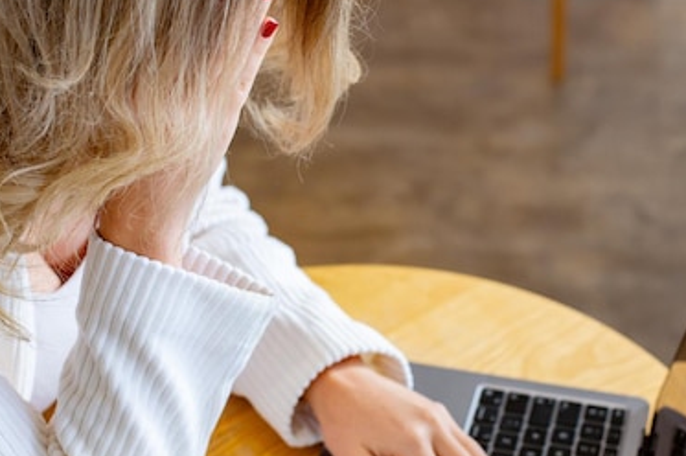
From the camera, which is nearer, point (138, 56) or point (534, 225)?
point (138, 56)

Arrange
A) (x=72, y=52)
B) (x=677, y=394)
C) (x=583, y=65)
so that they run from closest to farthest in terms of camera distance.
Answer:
(x=72, y=52), (x=677, y=394), (x=583, y=65)

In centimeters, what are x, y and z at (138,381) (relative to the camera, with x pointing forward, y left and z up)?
(98, 13, -10)

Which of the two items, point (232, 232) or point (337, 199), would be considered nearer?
point (232, 232)

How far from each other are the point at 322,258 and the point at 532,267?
33cm

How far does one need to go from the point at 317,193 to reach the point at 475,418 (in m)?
1.42

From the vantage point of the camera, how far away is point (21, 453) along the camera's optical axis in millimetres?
955

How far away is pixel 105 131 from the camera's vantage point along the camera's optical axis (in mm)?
884

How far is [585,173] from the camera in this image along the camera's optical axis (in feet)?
8.44

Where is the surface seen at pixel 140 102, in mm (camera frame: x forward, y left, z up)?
(876, 116, 72)

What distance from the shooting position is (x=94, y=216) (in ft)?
3.32

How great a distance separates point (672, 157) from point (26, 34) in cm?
191

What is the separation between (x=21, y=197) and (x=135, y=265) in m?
0.10

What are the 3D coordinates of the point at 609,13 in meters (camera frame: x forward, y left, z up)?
(3.03, -0.53, 0.42)

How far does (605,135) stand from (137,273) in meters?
1.81

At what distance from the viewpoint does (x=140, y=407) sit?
3.21ft

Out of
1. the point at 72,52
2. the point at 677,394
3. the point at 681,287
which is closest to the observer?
the point at 72,52

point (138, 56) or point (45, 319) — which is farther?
point (45, 319)

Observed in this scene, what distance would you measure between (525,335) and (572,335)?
39 millimetres

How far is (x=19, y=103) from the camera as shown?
86 centimetres

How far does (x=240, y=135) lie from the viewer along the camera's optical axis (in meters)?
2.74

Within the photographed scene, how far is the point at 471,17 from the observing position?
3.03 m

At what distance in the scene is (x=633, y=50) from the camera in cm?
290
